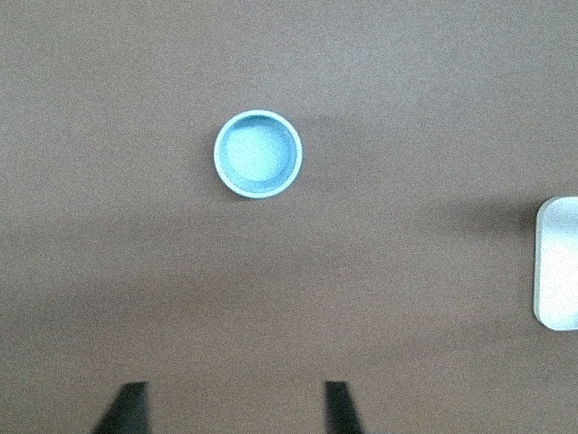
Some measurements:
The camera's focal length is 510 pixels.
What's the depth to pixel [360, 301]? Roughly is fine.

65 centimetres.

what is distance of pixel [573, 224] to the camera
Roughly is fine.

62 centimetres.

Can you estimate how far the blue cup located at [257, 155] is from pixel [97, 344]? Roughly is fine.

32 centimetres.

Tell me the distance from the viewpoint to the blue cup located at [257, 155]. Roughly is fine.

60 centimetres.

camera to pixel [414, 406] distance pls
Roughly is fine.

67 centimetres.

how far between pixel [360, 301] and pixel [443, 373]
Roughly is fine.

15 centimetres.

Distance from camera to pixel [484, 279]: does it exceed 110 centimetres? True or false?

False.

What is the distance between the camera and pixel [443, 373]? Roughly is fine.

67 centimetres.

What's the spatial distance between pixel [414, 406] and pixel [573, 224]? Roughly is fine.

30 centimetres.

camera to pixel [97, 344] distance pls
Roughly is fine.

65 centimetres.

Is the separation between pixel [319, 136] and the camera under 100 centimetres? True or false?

True.

